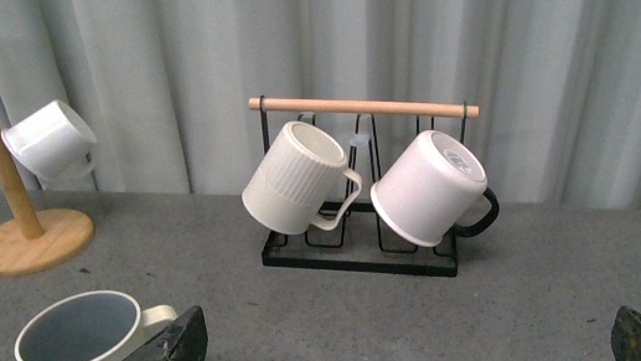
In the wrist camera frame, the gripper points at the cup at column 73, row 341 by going down.
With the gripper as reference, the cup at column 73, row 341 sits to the left.
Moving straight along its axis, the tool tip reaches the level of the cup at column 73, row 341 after 20.5 cm.
